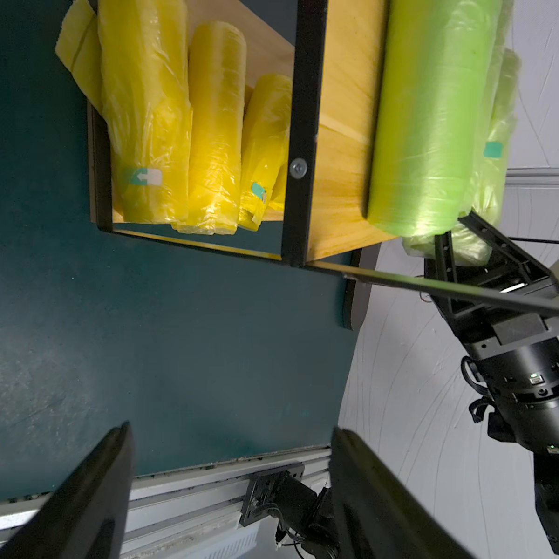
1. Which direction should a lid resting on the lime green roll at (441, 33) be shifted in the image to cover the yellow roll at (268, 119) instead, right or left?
left
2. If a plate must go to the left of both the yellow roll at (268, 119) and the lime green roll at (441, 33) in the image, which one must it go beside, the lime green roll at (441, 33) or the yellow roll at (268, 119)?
the yellow roll
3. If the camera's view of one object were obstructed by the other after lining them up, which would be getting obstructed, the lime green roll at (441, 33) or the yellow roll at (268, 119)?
the yellow roll
